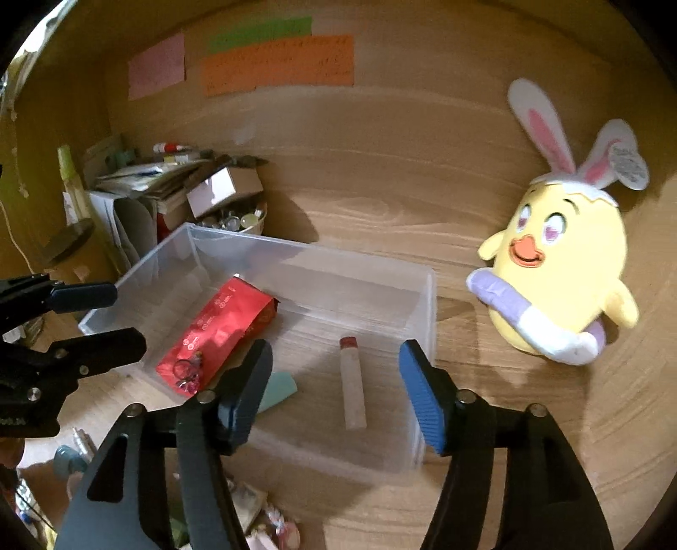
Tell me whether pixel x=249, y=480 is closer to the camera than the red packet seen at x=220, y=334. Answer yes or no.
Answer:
Yes
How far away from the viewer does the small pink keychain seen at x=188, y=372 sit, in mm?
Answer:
190
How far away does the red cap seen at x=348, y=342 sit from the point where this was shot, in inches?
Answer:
8.7
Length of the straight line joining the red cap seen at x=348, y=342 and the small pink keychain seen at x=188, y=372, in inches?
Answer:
5.6
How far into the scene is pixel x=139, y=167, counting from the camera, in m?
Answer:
0.244
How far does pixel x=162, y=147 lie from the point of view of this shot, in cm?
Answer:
30.3
